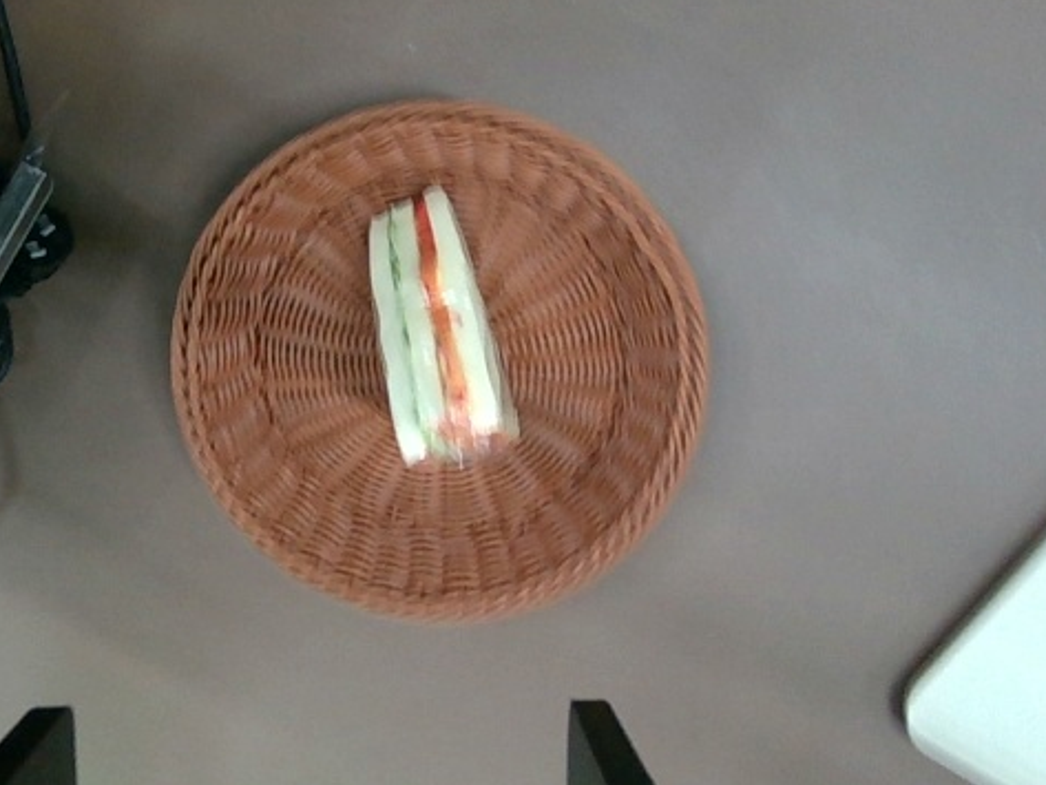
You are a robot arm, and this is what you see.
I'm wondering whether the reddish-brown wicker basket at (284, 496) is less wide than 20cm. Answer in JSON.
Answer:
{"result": false}
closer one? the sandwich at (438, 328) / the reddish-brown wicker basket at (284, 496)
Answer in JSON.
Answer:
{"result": "sandwich"}
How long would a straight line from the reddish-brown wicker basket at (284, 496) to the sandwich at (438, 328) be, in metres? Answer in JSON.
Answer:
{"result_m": 0.166}
